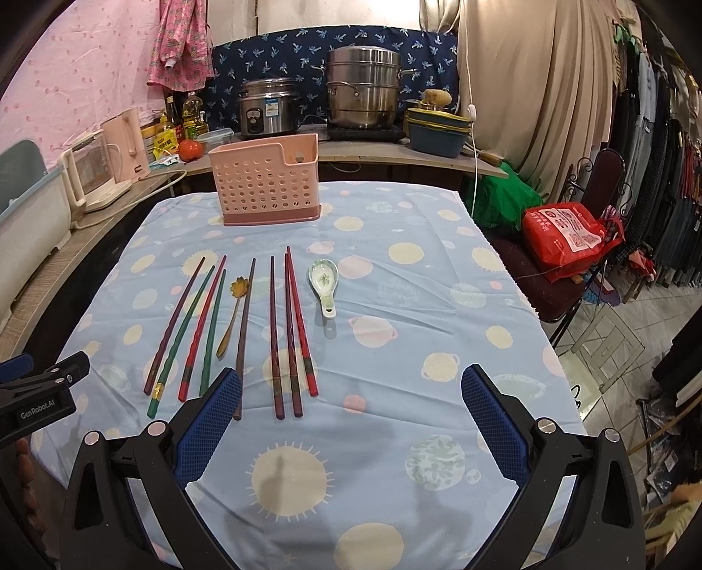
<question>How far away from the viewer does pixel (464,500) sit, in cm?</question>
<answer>approximately 16 centimetres</answer>
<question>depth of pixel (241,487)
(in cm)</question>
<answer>approximately 16 centimetres</answer>
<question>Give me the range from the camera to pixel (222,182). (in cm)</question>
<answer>approximately 41 centimetres</answer>
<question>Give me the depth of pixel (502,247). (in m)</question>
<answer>approximately 0.93 metres</answer>
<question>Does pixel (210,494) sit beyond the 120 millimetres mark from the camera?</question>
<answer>yes</answer>
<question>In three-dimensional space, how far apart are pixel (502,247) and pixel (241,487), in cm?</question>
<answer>approximately 107 centimetres</answer>
